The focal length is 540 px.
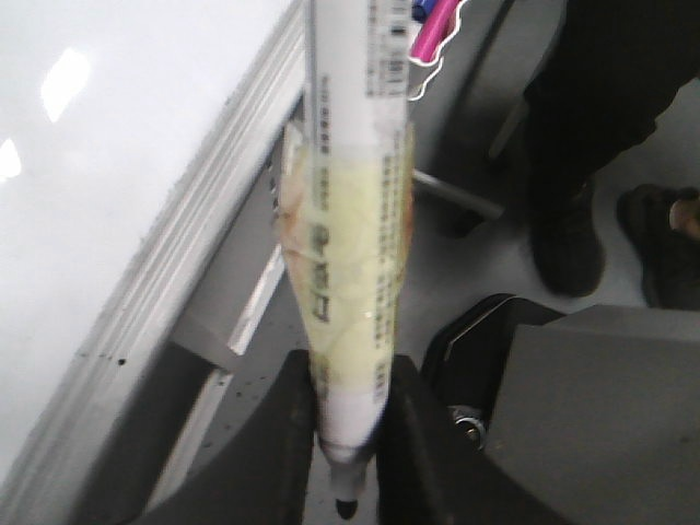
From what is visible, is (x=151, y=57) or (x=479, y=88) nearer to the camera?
(x=151, y=57)

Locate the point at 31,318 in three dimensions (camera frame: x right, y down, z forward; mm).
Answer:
(-82, 20, 139)

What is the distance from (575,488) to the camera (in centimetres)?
59.4

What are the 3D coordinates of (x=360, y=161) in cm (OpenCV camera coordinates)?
(0.2, -1.2, 8.5)

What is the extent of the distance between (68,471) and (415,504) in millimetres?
117

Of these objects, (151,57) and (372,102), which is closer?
(372,102)

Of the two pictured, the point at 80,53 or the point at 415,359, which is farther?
the point at 415,359

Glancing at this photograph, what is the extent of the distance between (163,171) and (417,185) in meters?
0.954

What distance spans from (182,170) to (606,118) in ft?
2.114

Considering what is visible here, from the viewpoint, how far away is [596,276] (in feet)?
3.414

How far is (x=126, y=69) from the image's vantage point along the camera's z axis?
0.151 meters

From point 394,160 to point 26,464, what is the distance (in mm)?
128

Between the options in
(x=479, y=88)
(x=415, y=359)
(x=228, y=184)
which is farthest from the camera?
(x=479, y=88)

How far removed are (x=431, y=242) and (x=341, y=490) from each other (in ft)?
3.204

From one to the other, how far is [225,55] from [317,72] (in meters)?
0.102

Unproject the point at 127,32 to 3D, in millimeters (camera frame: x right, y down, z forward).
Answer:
(-61, -57, 150)

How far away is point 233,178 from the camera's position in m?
0.173

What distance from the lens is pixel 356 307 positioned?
9.6 centimetres

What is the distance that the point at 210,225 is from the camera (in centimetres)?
16.8

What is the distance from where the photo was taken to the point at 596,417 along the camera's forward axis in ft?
2.007

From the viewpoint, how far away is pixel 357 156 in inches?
3.32

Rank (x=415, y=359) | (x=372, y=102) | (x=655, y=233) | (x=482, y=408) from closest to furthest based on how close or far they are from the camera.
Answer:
(x=372, y=102), (x=482, y=408), (x=415, y=359), (x=655, y=233)

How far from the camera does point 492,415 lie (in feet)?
2.663
